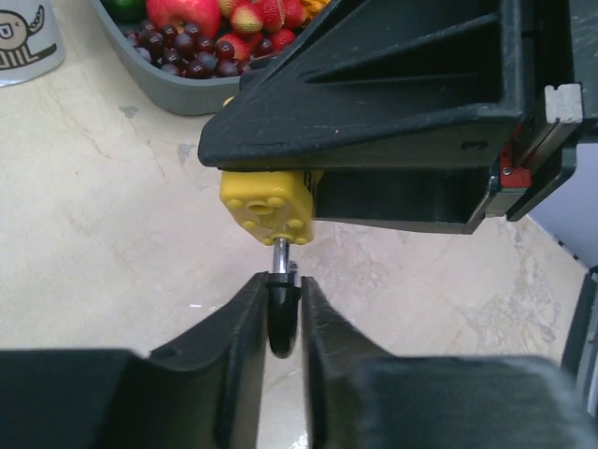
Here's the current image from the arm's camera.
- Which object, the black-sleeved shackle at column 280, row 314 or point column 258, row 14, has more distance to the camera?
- point column 258, row 14
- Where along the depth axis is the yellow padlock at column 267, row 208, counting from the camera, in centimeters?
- roughly 11.2 centimeters
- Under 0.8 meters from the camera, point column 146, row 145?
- yes
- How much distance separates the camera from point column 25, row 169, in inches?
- roughly 12.0 inches
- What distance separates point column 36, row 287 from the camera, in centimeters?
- roughly 26.8 centimeters
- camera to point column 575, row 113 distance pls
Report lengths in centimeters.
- roughly 7.5 centimeters
